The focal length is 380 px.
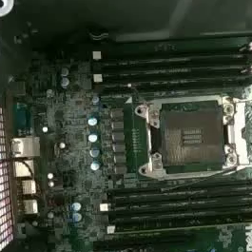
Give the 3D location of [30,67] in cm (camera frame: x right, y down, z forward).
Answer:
(-8.8, -5.4, 35.0)

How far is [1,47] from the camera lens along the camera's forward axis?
9.07 inches

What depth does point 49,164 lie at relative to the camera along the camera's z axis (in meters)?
0.34

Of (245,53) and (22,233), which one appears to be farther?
(245,53)

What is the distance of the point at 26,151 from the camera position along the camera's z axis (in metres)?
0.32

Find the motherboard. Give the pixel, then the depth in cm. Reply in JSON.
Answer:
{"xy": [200, 151], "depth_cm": 34.9}

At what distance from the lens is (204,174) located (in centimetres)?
34.9

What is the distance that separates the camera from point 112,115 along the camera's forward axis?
0.35 meters

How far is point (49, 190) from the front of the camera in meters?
0.34

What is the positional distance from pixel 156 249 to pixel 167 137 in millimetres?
106

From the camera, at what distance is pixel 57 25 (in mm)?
293

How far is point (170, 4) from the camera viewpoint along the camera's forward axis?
27.1 centimetres

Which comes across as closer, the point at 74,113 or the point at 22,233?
the point at 22,233

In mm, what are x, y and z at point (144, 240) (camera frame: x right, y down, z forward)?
(17, 107, 343)

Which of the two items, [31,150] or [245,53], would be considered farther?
[245,53]

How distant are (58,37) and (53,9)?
67 millimetres

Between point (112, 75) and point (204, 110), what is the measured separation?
91 mm

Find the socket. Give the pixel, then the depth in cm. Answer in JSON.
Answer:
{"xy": [192, 135], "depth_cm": 35.0}

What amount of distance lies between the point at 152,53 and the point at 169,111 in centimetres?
5.6
